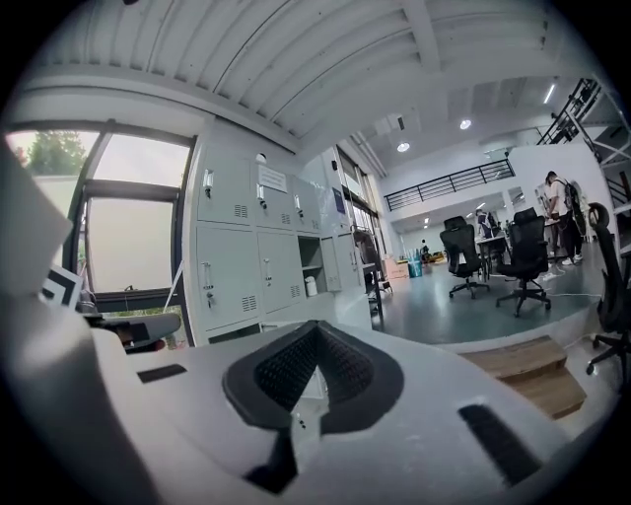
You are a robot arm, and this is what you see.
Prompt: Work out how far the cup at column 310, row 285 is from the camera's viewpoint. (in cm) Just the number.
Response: 103.7

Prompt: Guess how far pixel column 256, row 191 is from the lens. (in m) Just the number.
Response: 0.780

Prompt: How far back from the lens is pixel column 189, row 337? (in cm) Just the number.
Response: 82.7

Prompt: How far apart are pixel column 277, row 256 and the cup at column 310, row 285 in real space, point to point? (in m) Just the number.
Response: 0.355

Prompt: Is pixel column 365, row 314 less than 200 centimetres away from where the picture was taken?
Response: yes

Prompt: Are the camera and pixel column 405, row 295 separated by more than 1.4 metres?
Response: yes

